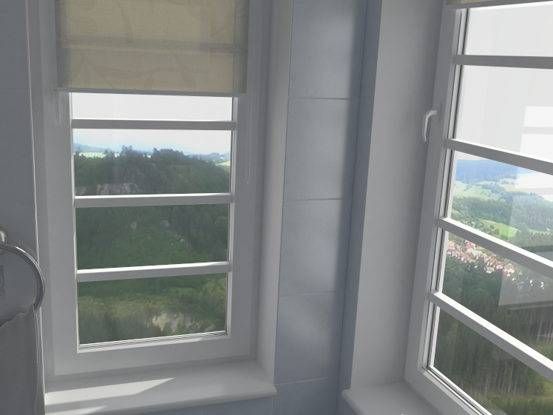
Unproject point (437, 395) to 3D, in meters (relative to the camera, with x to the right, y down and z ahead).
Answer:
(0.52, 0.61, 2.12)

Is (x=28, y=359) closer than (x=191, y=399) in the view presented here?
Yes

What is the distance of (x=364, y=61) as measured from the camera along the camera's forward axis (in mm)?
2127

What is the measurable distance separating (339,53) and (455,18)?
37cm

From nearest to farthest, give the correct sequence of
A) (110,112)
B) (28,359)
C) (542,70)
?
(542,70) → (28,359) → (110,112)

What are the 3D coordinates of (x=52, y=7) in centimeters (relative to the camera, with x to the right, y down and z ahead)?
(-66, -59, 198)

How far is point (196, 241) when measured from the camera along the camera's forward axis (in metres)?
2.30

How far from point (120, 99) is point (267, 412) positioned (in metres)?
1.19

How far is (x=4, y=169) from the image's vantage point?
186 cm

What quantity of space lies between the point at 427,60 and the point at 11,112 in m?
1.26

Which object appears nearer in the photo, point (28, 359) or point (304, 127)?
point (28, 359)

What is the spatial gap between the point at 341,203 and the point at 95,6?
99 centimetres

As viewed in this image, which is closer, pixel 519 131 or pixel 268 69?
pixel 519 131

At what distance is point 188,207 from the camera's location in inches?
89.3

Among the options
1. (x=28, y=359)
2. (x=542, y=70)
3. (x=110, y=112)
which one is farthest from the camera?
(x=110, y=112)

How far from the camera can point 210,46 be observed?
214cm

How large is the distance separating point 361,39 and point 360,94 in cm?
17

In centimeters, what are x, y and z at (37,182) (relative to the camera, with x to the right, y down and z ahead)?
(-76, -8, 209)

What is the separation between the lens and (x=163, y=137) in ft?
7.17

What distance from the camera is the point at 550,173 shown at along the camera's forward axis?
163 centimetres

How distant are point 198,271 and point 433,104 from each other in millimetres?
983

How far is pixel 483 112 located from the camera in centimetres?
189

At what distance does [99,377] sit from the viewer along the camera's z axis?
7.53ft
